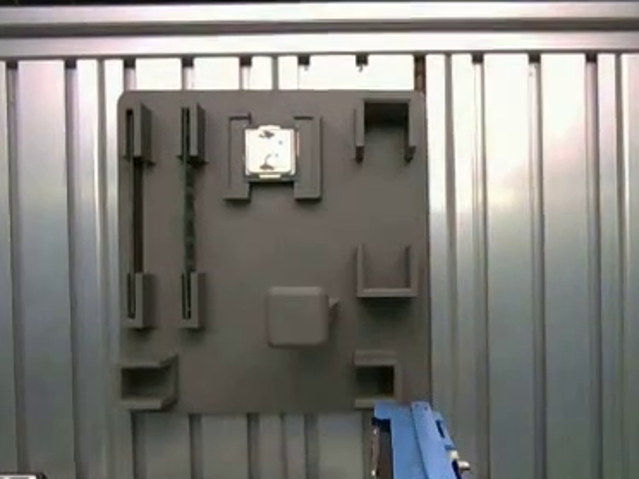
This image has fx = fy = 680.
Q1. Work out how far the spot at pixel 6,72 is from the spot at pixel 531,472. Answer in cm.
A1. About 45.0 cm.

Q2. depth from camera for the spot at pixel 54,200
Answer in cm.
A2. About 48.2 cm.

Q3. depth from camera for the spot at pixel 538,289
Answer in cm.
A3. About 45.4 cm.

Q4. Camera-to-spot at pixel 615,345 range (cm)?
A4. About 44.5 cm.

Q5. Check: the spot at pixel 407,59 nearer than 100 cm to camera? (Y/N)
A5. Y.

